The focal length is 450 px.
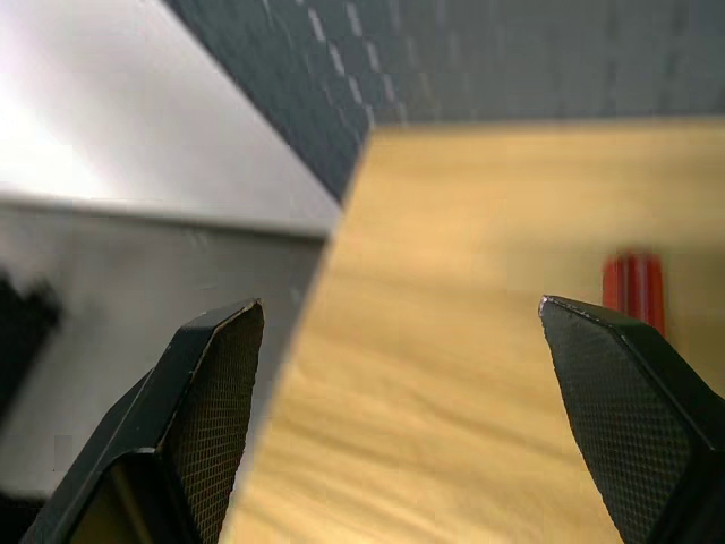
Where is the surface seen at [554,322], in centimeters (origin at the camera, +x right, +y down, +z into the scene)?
(4.3, 1.0, 9.8)

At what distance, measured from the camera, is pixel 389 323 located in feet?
0.891

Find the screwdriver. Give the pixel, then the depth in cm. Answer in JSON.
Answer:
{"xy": [636, 290], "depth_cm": 20.7}

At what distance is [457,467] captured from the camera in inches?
8.62

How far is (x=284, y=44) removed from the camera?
330 mm

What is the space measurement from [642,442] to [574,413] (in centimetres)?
2.2

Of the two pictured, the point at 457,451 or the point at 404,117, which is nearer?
the point at 457,451

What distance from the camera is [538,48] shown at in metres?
0.243

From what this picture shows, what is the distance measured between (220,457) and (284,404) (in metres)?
0.215

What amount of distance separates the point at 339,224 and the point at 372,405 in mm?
133

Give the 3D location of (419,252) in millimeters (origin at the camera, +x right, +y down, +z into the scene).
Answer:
(38, -14, 283)

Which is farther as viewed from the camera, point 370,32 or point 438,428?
point 370,32

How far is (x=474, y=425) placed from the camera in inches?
8.81

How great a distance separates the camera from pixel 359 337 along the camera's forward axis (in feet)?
0.907

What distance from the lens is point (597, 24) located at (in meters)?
0.219

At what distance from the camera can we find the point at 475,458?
0.217m

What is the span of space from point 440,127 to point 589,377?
0.886ft

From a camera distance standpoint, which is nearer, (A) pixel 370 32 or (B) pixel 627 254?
(B) pixel 627 254
